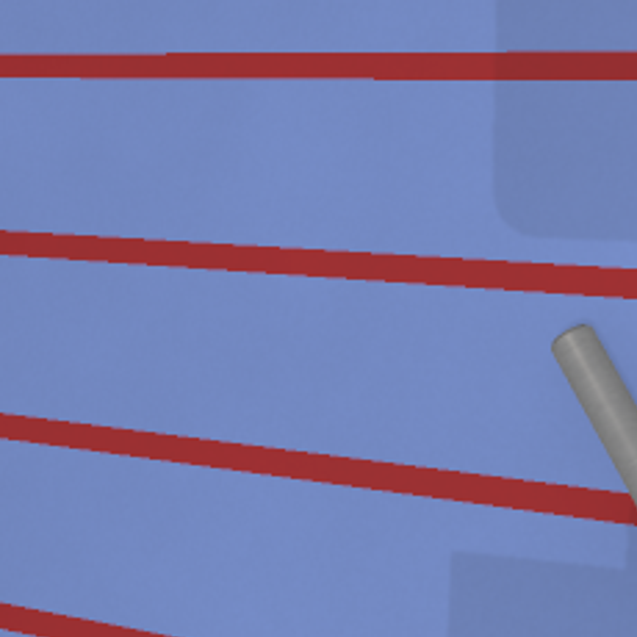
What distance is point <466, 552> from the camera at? 13.4 cm
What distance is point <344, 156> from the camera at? 14.9 cm
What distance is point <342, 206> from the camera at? 14.9 cm
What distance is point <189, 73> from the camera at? 16.2 cm
